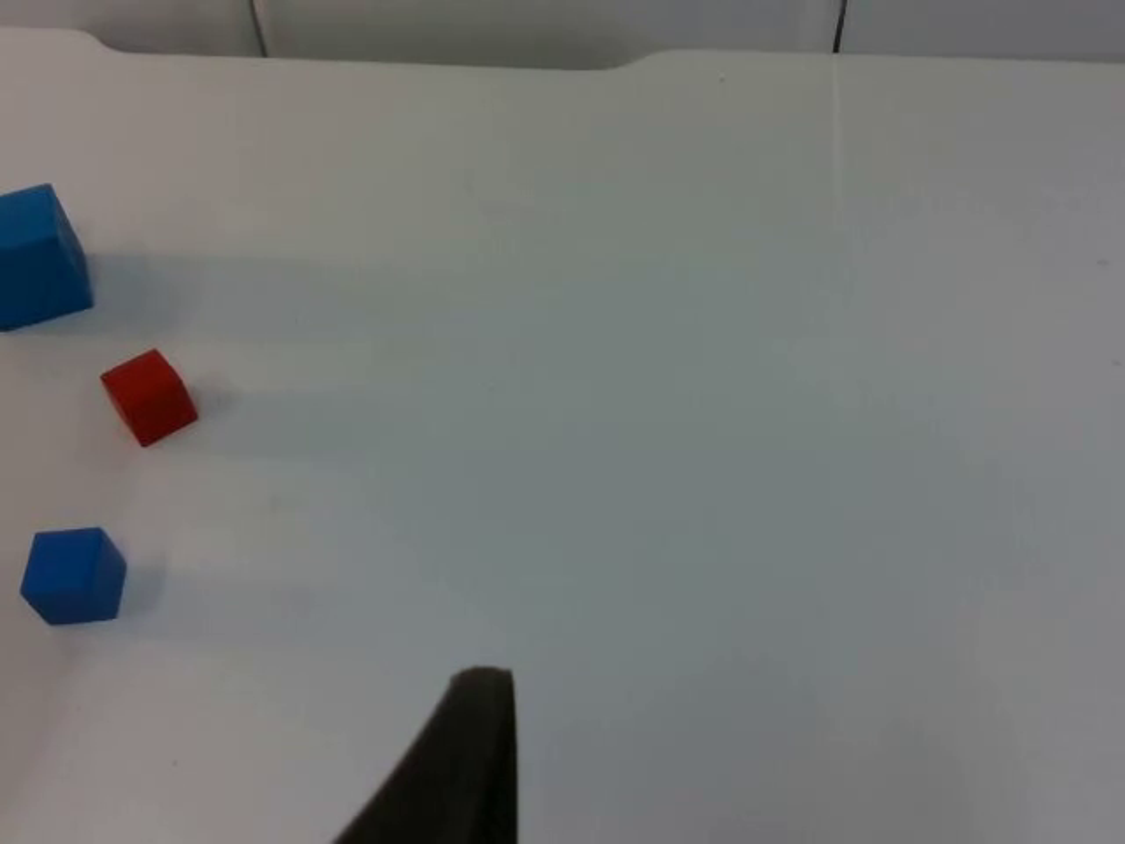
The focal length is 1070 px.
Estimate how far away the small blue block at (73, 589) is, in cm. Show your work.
Physical size: about 3.9 cm
Edges: (73, 530), (73, 623)
Size in the image = 623 - 530 = 93 px
Depth = focal length * physical size / size in the image = 1070 * 3.9 / 93 = 44.9 cm
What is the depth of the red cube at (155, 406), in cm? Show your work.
Physical size: about 3.8 cm
Edges: (132, 360), (168, 433)
Size in the image = sqrt((168 - 132)^2 + (433 - 360)^2) = 81 px
Depth = focal length * physical size / size in the image = 1070 * 3.8 / 81 = 50.2 cm
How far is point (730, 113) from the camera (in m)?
0.68
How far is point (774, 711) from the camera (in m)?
0.41
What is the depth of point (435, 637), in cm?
44.2
